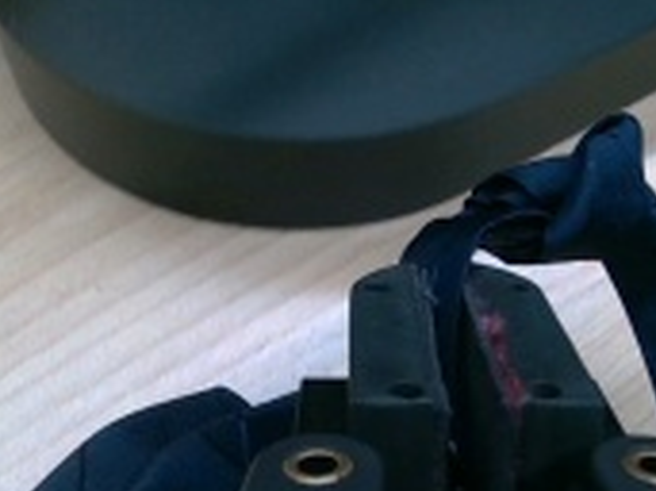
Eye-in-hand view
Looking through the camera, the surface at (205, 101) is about 8.0 inches away.
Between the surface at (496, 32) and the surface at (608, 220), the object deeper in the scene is the surface at (496, 32).
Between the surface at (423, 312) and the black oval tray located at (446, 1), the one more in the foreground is the surface at (423, 312).
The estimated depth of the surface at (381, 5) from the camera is 8.8 inches.
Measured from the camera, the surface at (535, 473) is 3.1 inches away.
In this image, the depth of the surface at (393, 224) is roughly 7.3 inches.
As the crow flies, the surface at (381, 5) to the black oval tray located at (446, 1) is 0.7 inches.
